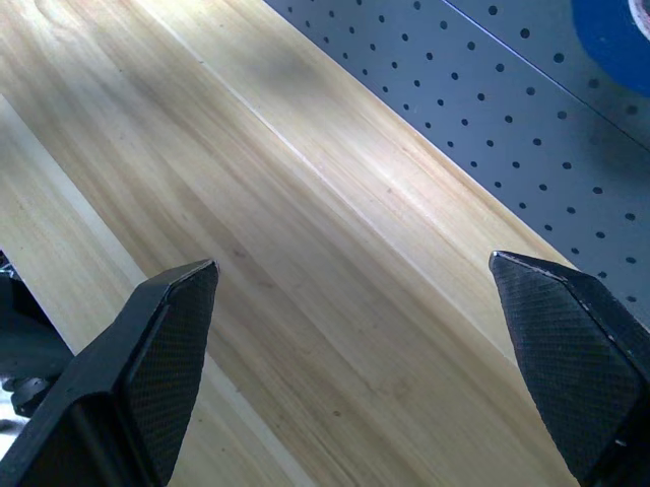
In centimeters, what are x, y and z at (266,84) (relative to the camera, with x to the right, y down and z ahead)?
(-4.4, -13.4, 33.2)

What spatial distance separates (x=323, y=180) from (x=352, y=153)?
0.121 feet

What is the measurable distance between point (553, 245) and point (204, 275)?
0.303 m

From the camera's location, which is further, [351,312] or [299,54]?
[299,54]

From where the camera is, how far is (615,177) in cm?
25.8

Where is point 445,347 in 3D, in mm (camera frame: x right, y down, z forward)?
(80, 66, 250)

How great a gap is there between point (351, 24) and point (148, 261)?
262 mm

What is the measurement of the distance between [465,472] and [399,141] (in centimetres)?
23.8

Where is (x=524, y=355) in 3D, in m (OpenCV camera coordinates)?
(0.046, 0.025, 0.087)

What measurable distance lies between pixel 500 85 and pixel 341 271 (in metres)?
0.176

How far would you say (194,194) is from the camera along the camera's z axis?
0.275 m

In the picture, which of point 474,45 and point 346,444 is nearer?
point 346,444

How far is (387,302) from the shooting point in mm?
259

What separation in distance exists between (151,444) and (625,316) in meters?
0.083

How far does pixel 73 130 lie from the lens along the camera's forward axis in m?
0.285

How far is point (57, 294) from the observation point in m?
0.233

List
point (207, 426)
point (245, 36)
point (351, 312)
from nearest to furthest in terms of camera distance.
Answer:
1. point (207, 426)
2. point (351, 312)
3. point (245, 36)

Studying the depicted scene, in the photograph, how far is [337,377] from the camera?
233 mm

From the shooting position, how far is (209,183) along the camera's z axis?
0.920 ft

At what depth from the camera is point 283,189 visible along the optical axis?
0.287 metres

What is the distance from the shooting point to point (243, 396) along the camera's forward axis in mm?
222

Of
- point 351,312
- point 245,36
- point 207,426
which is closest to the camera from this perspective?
point 207,426
